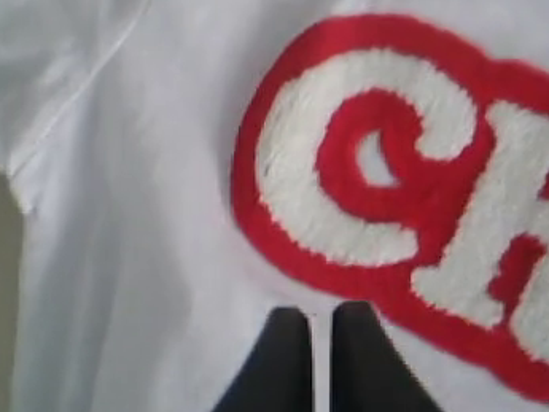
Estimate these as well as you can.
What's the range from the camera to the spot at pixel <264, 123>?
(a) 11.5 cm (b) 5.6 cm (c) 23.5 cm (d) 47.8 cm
(c) 23.5 cm
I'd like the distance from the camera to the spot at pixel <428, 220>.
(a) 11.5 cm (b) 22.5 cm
(b) 22.5 cm
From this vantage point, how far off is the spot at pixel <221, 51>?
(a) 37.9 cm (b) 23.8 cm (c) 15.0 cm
(b) 23.8 cm
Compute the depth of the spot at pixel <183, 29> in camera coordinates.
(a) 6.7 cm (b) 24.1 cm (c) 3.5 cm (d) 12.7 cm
(b) 24.1 cm
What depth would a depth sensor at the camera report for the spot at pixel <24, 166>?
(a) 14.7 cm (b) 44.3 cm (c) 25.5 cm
(c) 25.5 cm
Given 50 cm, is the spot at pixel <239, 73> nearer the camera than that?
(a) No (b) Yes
(b) Yes
